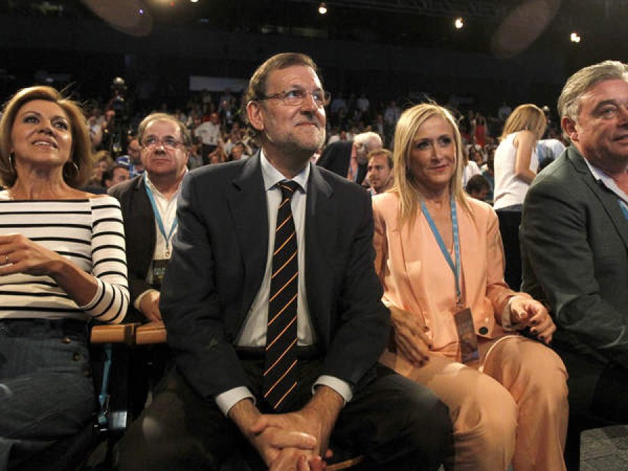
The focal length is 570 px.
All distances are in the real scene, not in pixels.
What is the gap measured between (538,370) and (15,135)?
1.73 m

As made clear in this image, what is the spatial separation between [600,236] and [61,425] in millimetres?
1513

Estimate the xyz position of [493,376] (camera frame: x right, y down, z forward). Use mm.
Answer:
(519, 407, 1603)

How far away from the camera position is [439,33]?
609 inches

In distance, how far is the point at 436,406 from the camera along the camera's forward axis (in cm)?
136

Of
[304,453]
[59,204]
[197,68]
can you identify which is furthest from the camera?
[197,68]

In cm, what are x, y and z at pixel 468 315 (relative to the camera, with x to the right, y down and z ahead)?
(46, 24, 165)

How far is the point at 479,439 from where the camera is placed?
138 cm

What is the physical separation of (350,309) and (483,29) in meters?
15.3

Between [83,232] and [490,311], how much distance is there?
1274 mm

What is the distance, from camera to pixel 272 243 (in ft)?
4.97

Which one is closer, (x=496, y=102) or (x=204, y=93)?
(x=204, y=93)

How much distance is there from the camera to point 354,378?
4.57 ft

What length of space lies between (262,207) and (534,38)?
51.8 feet

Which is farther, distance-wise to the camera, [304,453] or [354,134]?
[354,134]

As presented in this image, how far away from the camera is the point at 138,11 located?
543 inches

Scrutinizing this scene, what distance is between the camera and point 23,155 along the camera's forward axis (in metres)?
1.84

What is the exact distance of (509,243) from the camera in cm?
229

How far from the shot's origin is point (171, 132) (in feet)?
8.72

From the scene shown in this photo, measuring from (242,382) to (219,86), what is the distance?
46.3 ft

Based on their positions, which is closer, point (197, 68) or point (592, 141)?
point (592, 141)

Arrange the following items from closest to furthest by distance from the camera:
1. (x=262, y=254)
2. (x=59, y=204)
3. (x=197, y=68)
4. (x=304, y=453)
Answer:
(x=304, y=453)
(x=262, y=254)
(x=59, y=204)
(x=197, y=68)

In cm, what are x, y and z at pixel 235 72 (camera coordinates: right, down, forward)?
(-201, -421, 1475)
